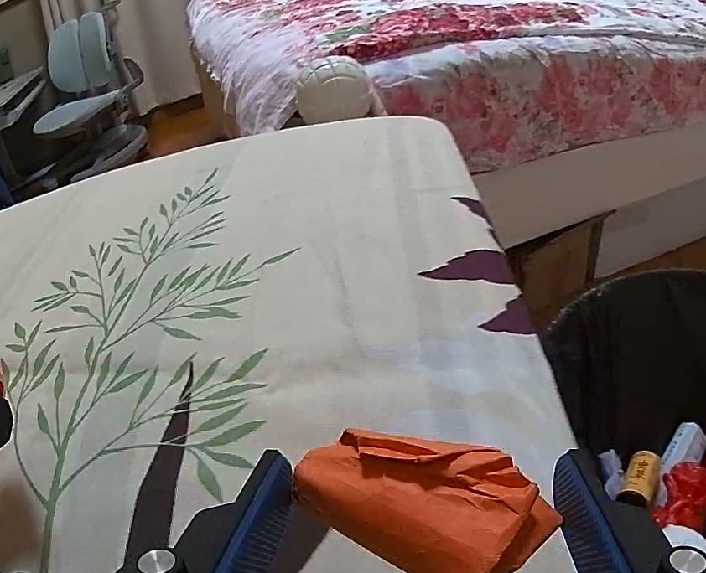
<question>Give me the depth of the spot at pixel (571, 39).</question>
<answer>about 734 millimetres</answer>
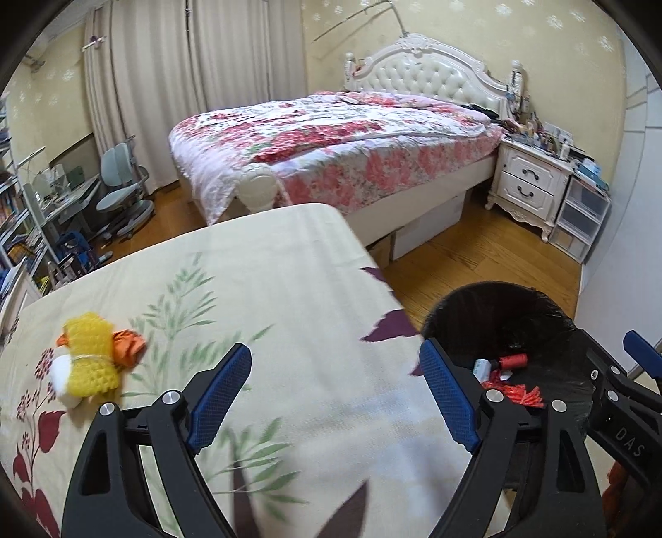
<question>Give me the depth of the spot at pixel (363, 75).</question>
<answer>about 2051 millimetres</answer>
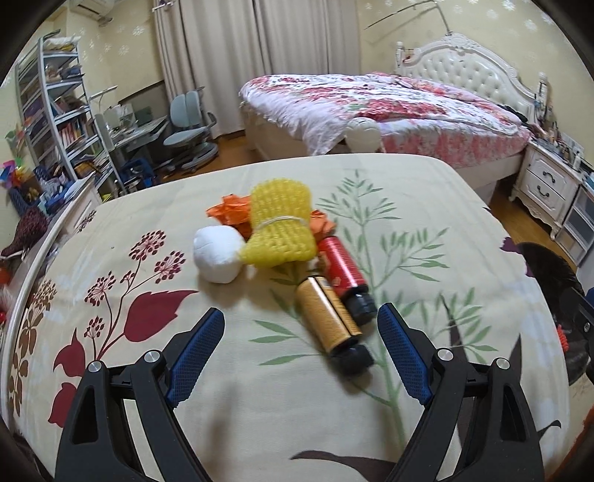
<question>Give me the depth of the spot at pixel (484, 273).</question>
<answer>about 159 millimetres</answer>
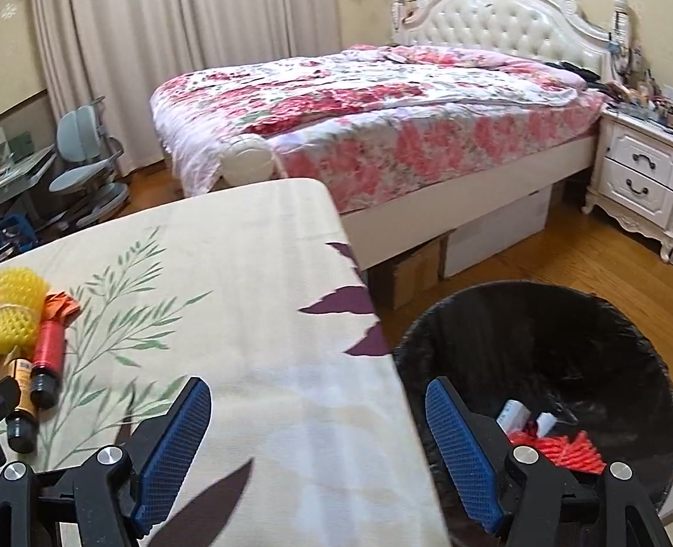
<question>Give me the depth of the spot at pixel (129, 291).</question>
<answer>about 261 millimetres</answer>
